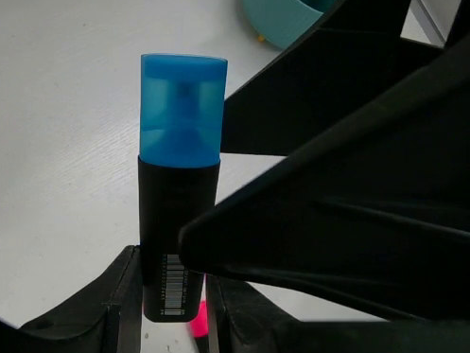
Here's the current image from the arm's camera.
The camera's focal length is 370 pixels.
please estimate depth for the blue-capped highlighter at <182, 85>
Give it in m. 0.108 m
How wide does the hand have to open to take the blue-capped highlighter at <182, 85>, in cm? 2.7 cm
